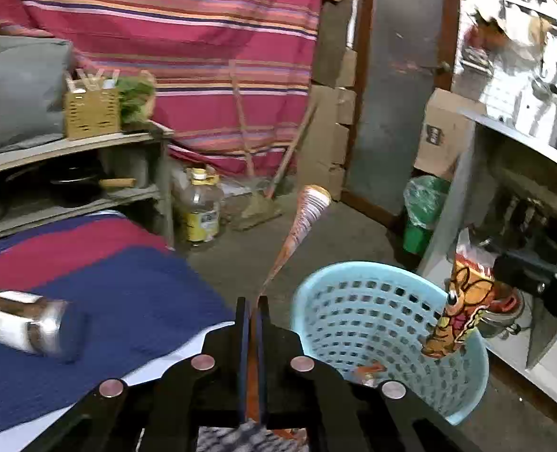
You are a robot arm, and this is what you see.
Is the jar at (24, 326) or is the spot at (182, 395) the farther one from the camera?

jar at (24, 326)

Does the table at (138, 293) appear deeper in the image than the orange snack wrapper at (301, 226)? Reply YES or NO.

YES

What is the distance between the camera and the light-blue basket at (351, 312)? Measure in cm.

41.1

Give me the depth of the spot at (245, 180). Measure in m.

1.501

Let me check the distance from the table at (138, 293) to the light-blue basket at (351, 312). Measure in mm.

294

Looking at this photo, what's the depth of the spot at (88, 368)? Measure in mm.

198

